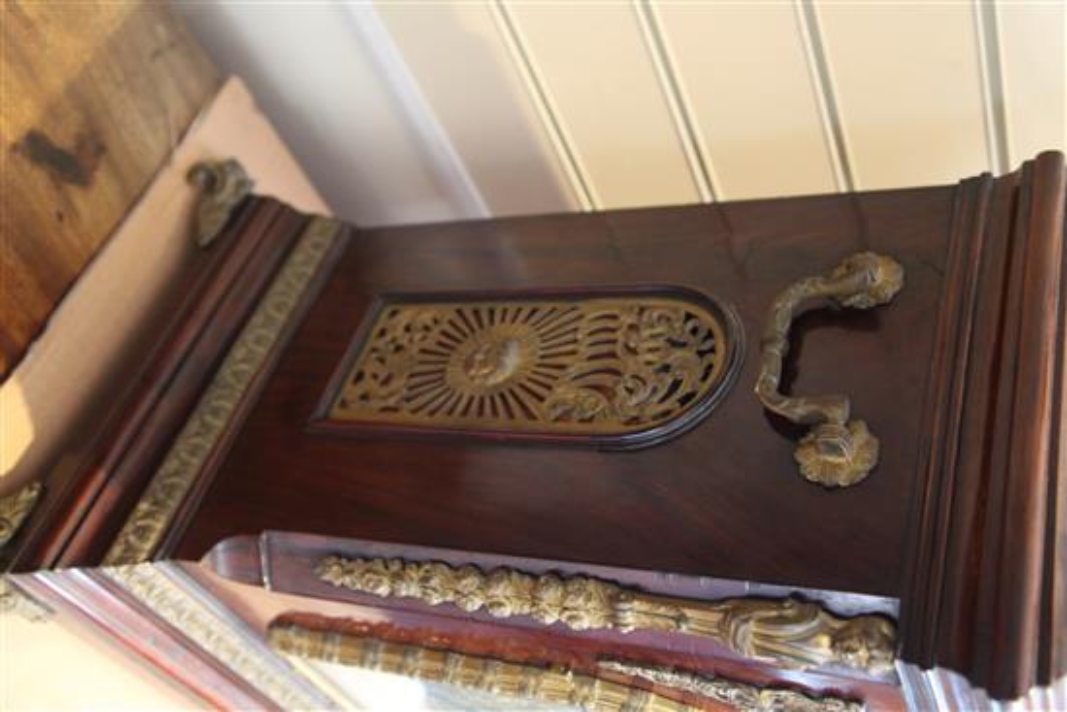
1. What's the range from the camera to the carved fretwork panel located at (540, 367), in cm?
~65.7 centimetres
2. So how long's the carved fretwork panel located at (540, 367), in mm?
~183 millimetres
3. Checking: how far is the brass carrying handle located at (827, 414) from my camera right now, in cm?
~57.1 centimetres
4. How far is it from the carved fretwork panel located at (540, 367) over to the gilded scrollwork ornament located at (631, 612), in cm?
~13.6 centimetres
